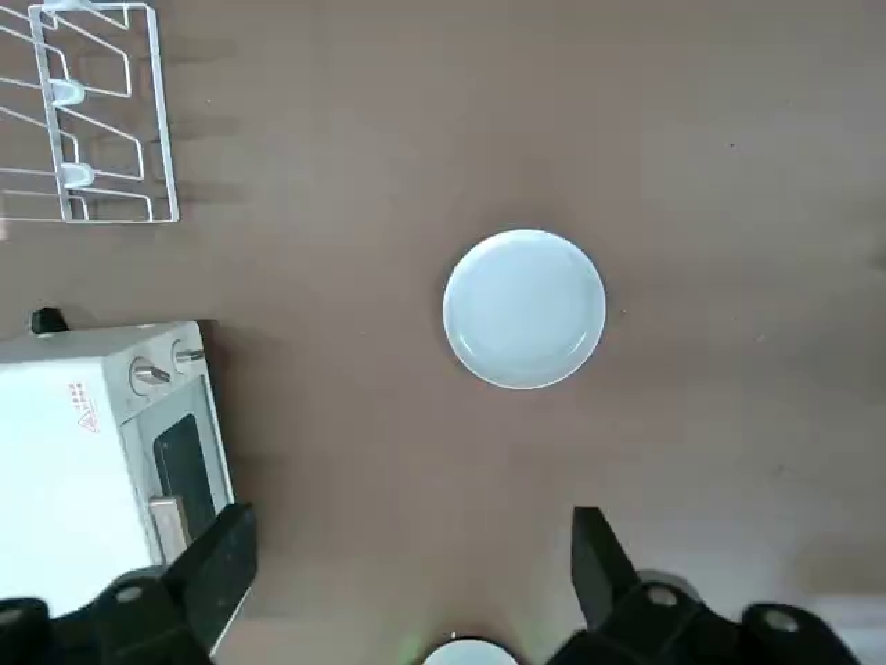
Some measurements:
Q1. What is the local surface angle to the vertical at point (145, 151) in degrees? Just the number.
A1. 89

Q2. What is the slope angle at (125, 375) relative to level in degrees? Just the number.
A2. 89

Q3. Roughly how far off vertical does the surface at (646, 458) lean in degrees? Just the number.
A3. 90

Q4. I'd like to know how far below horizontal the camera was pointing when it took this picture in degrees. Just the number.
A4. 78

